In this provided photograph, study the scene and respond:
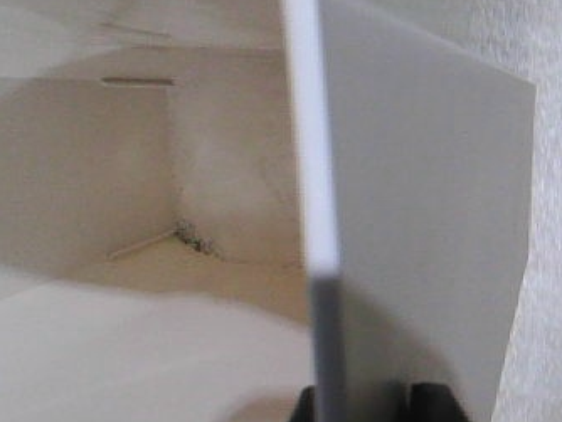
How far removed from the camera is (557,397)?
2.489 ft

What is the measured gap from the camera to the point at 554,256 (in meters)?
1.072

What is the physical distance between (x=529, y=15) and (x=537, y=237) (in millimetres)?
212

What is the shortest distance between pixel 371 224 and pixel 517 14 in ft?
2.336

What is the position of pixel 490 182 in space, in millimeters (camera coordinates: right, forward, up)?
(43, 170, 6)

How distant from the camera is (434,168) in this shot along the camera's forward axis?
0.397 ft

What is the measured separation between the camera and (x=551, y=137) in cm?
89.5

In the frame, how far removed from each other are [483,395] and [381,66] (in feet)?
0.762

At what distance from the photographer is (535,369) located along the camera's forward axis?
1.127 meters

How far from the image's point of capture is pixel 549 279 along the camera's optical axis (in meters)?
1.110

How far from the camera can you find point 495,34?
0.868 metres

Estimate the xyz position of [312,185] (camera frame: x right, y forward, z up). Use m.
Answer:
(0.003, 0.081, 0.002)

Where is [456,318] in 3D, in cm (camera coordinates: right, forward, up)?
(3.2, 15.1, -2.0)

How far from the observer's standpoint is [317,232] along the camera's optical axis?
3.19 inches

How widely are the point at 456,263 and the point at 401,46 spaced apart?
52 millimetres

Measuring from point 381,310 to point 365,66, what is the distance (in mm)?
29

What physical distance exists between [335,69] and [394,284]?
0.033 metres

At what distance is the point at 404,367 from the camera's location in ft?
0.389
